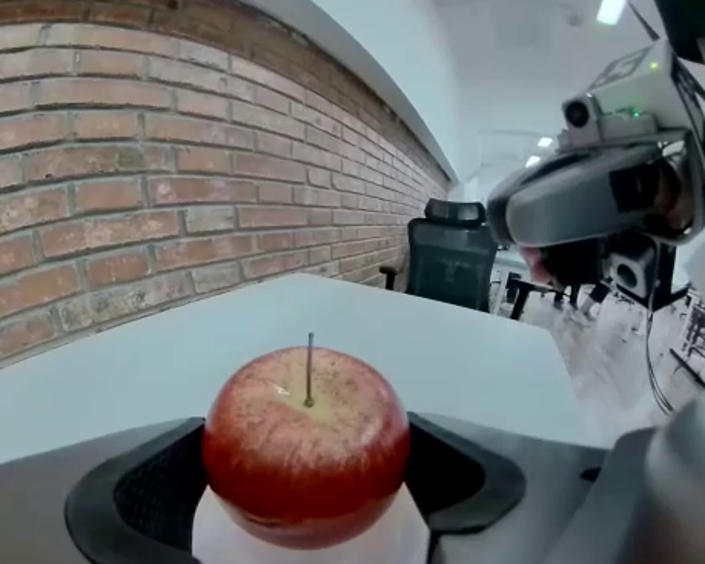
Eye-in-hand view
Question: how much farther is the spot at x=338, y=108 compared to the red apple at x=304, y=444
Tell me briefly.
Answer: 24.9 in, approximately.

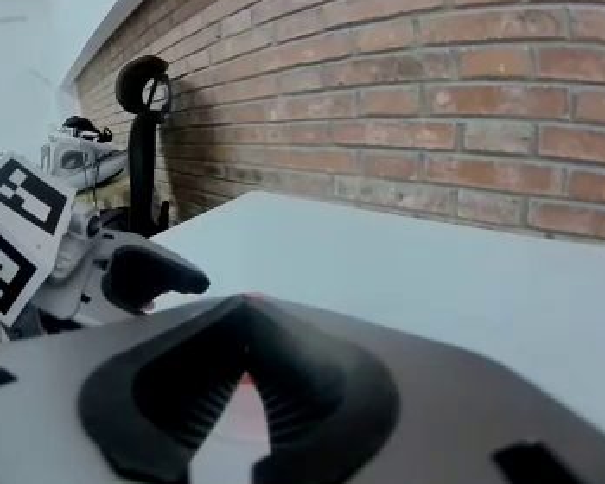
Question: how much farther is the spot at x=303, y=215 compared to the spot at x=412, y=135
Tell me briefly.
Answer: 5.1 in, approximately.

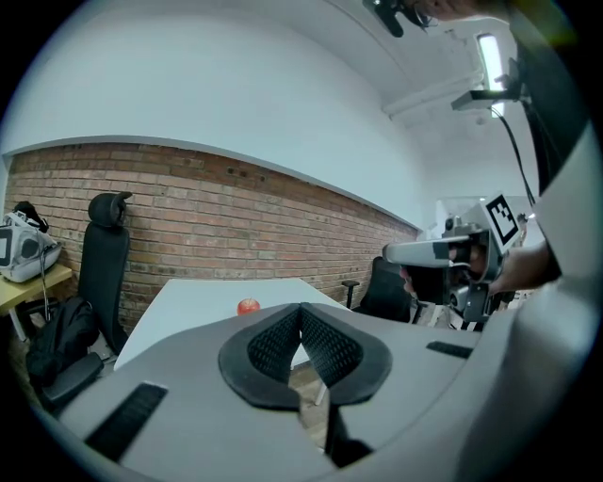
Question: how much farther is the spot at x=372, y=205 compared to the brick wall at x=187, y=217
Tell me briefly.
Answer: 27.1 in, approximately.

